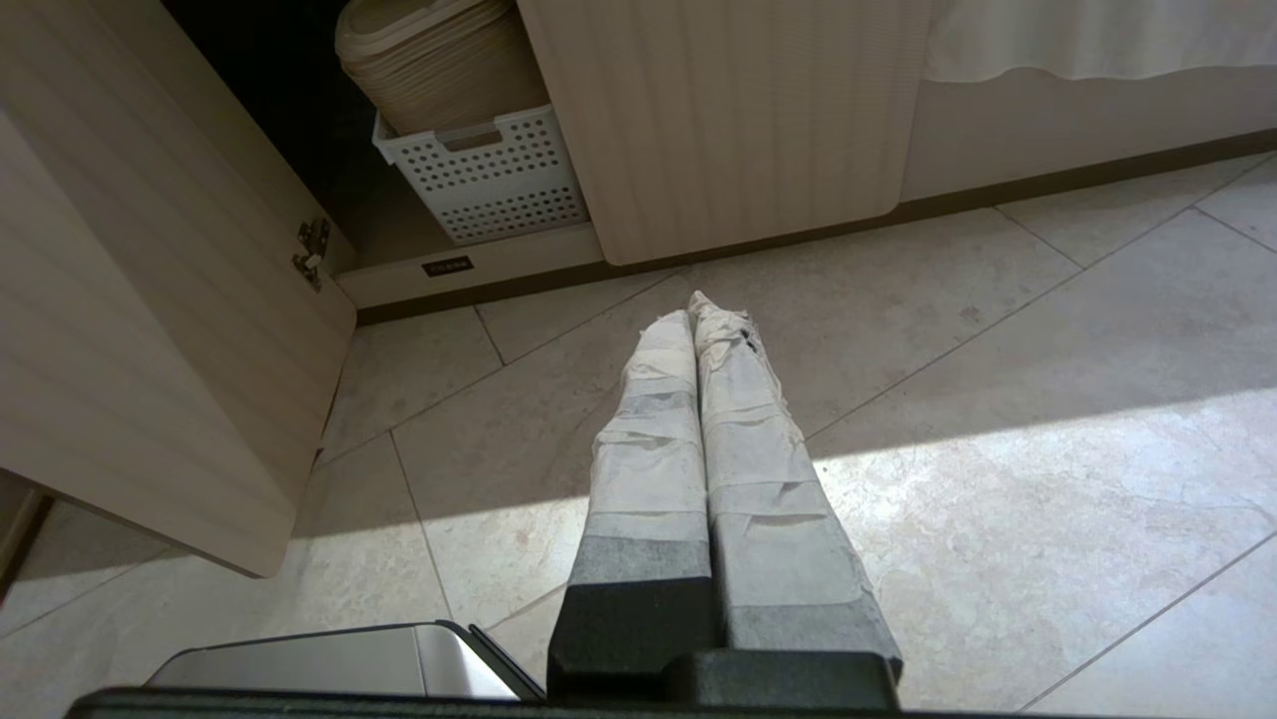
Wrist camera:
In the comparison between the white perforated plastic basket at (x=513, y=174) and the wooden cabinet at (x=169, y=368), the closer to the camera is the wooden cabinet.
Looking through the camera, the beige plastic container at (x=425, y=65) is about 76.3 centimeters away.
